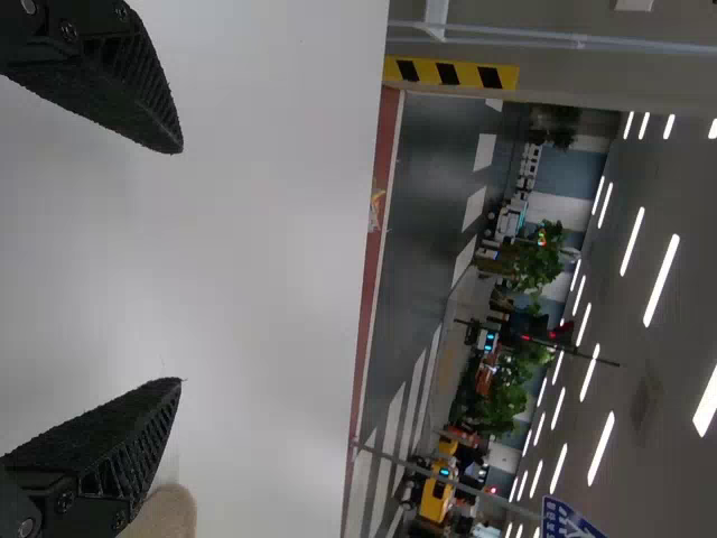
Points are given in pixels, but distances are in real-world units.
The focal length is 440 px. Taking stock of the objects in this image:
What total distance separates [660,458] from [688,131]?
430.8 centimetres

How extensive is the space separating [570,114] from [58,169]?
13278 millimetres

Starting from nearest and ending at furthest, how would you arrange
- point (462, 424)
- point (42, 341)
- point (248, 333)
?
point (42, 341)
point (248, 333)
point (462, 424)

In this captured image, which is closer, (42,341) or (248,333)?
(42,341)

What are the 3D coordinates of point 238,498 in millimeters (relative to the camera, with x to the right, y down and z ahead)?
(-118, 231, 432)

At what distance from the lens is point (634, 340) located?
5936 mm

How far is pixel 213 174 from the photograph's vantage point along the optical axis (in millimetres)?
295

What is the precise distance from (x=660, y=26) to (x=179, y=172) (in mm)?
2002

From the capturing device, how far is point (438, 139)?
429.5 cm

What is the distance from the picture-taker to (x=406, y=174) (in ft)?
11.86

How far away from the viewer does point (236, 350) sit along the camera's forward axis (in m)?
0.37

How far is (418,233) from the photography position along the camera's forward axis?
14.352ft

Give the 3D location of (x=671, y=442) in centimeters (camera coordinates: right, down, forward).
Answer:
(298.3, 168.8, 413.9)

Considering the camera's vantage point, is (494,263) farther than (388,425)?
Yes

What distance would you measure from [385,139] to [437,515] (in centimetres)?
638.3

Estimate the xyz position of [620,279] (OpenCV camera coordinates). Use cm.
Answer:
(437.3, 24.9, 728.3)

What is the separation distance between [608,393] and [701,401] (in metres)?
2.83

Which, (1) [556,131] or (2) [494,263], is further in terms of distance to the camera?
(1) [556,131]

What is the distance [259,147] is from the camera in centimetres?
33.3

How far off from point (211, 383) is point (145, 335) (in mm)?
92

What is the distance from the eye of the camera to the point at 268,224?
1.217ft

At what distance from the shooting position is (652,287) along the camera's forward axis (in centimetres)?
576.7

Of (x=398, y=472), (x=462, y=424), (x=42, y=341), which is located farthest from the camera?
(x=462, y=424)
